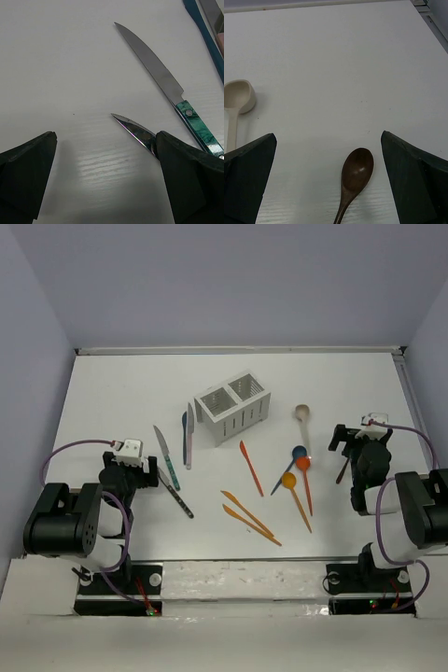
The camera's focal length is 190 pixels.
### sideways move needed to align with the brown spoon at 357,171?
right: 3.0 cm

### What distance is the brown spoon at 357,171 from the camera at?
20.3 cm

